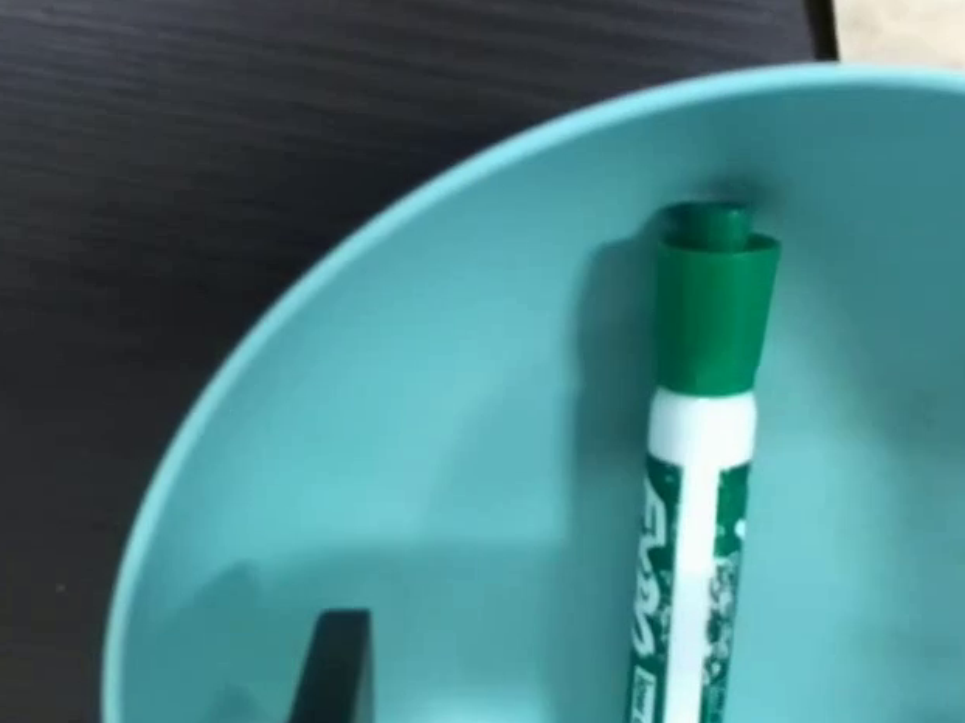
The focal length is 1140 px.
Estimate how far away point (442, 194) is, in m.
0.118
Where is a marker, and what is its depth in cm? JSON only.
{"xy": [719, 259], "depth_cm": 15.8}
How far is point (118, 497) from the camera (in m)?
0.202
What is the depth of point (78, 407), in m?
0.195
